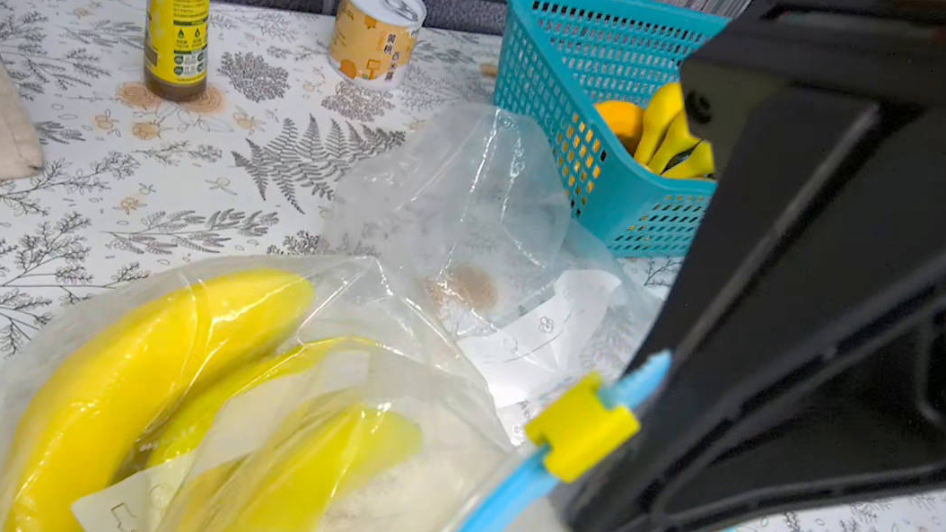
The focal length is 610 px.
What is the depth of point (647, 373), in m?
0.10
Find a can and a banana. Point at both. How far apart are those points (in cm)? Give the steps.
Can: pixel (379, 20), depth ≈ 50.0 cm
Banana: pixel (223, 319), depth ≈ 22.9 cm
Offset across the image ≈ 23.5 cm
Depth offset = 50.0 - 22.9 = 27.1 cm
Straight-line distance = √(offset across the image² + depth offset²) = √(23.5² + 27.1²) = 35.9 cm
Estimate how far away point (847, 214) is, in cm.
9.1
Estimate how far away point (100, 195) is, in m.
0.38
